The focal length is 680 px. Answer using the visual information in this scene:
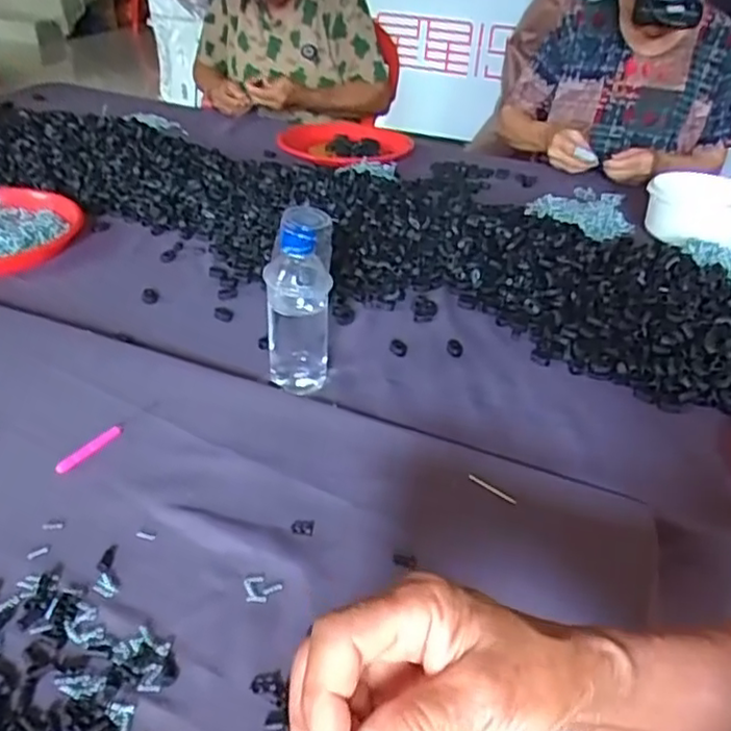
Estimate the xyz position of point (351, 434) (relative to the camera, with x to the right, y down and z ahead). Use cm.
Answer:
(-1.3, 6.3, 61.7)

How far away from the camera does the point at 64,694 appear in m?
0.406

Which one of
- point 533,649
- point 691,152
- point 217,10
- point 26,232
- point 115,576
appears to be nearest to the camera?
point 533,649

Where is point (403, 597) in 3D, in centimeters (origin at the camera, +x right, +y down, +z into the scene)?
(1.5, 8.9, 26.0)

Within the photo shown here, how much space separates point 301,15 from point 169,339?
1137mm

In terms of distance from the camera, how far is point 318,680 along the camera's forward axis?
23.7 cm

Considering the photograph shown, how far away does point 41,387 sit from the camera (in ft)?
2.106

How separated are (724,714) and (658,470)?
34.1cm

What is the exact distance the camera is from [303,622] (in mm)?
461

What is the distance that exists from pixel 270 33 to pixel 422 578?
5.309 feet

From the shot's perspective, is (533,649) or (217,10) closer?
(533,649)

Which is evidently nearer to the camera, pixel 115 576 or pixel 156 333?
pixel 115 576

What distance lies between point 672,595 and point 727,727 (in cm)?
29.3

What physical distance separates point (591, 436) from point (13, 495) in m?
0.521

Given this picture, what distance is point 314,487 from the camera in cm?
56.3

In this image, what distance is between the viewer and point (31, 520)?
51.5 cm

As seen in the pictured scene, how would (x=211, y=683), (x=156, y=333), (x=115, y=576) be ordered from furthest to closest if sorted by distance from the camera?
1. (x=156, y=333)
2. (x=115, y=576)
3. (x=211, y=683)

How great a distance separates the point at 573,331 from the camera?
2.621ft

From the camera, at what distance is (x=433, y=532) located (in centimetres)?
53.4

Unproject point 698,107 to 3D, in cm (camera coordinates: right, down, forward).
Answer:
(66.0, -51.2, 134.9)

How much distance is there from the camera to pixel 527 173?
4.381 ft

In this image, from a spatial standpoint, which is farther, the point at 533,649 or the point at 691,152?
the point at 691,152

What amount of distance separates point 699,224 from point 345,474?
32.69 inches
